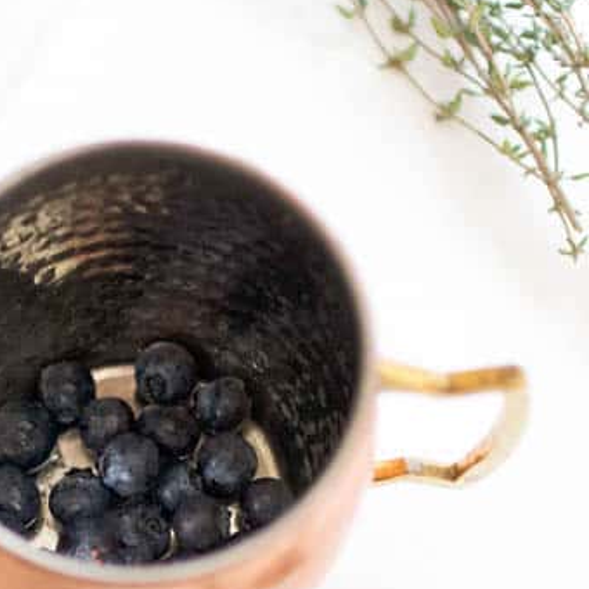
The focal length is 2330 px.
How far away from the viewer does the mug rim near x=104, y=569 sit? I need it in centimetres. roughly 42.0 centimetres
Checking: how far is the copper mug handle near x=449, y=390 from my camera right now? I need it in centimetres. roughly 43.8 centimetres
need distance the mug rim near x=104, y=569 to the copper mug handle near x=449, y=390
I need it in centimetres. roughly 7.5 centimetres
